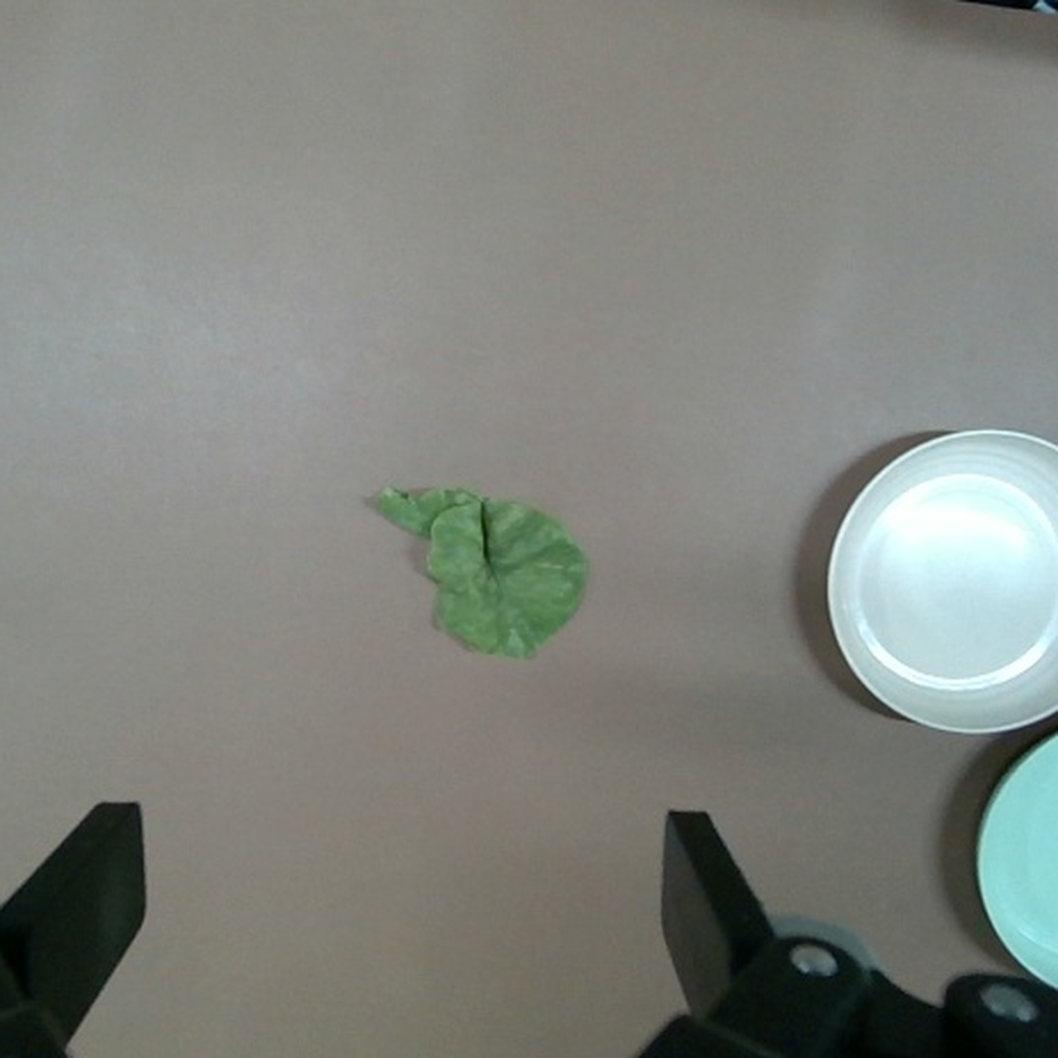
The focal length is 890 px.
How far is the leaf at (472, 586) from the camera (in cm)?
59.1
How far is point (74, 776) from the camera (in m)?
0.600
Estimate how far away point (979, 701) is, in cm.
59.1
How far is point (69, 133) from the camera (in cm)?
57.0
